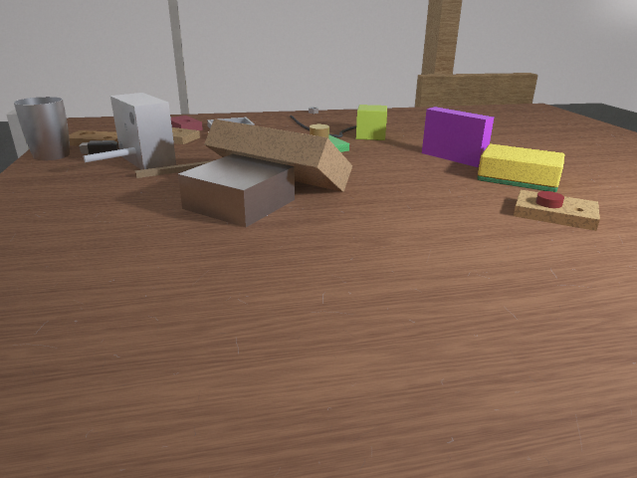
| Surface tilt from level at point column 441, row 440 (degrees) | 0 |
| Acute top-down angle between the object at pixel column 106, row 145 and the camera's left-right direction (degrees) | 7 |
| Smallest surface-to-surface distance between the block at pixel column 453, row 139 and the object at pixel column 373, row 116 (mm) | 85 |
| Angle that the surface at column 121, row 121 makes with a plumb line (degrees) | 2 |
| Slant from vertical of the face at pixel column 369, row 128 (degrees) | 0 |
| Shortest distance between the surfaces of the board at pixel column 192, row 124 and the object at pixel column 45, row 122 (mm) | 182 |
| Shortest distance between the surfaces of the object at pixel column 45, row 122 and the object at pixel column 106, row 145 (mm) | 16 |
